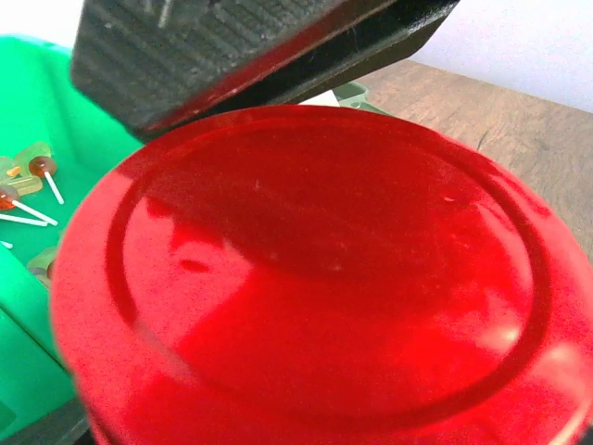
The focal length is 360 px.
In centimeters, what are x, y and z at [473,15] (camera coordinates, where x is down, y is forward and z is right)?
(-29.6, 50.6, 24.3)

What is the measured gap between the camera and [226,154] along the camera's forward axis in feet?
0.160

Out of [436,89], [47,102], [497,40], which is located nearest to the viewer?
[47,102]

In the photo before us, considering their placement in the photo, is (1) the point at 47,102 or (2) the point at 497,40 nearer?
(1) the point at 47,102

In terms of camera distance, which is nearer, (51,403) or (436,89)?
(51,403)

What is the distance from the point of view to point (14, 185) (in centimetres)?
21.8

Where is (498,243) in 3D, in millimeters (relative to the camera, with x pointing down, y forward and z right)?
(2, 43, 24)

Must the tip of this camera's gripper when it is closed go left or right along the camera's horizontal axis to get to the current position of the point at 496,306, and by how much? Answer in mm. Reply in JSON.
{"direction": "right", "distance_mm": 20}

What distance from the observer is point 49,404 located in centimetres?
10.8

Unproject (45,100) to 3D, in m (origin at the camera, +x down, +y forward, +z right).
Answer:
(-0.079, 0.227, -0.161)

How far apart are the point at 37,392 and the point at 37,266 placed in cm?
9.0

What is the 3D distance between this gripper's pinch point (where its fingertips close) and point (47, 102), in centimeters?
23.6

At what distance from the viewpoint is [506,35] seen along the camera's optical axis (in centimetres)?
49.8

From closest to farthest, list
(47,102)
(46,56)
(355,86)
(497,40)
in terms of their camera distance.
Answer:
(46,56) → (47,102) → (355,86) → (497,40)

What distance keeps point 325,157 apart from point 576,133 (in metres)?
0.477

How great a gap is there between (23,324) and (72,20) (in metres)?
0.474

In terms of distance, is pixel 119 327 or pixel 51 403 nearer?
pixel 119 327

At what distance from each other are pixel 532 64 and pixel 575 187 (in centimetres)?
28.2

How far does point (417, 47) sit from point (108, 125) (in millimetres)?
187

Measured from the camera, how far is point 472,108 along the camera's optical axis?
42.2 cm

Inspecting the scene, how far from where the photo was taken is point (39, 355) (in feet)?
0.355

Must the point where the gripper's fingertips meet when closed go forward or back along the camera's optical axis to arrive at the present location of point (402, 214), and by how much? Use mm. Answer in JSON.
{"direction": "back", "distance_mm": 49}

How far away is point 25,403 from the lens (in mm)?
104

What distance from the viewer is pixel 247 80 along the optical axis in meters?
0.058

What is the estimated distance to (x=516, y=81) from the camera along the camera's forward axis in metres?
0.517

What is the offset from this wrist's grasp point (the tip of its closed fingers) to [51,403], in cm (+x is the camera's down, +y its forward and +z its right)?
(1.9, 1.3, -7.6)
